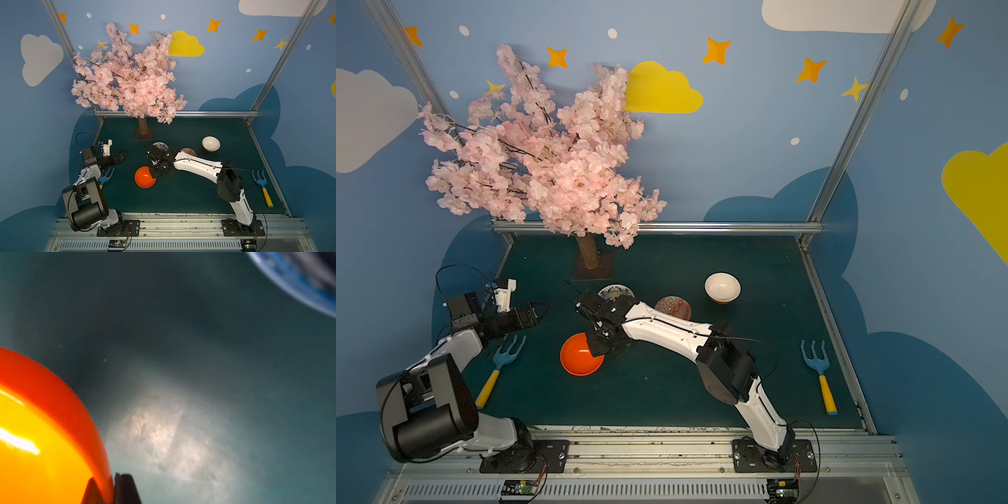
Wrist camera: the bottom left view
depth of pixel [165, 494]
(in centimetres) 16.9 cm.
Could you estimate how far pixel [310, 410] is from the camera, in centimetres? 15.3 cm.
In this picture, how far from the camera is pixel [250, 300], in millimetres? 138 mm.
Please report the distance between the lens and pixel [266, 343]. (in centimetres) 14.4 cm.
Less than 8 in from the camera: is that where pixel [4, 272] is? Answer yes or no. Yes.
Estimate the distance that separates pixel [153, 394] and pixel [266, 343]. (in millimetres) 64 mm.
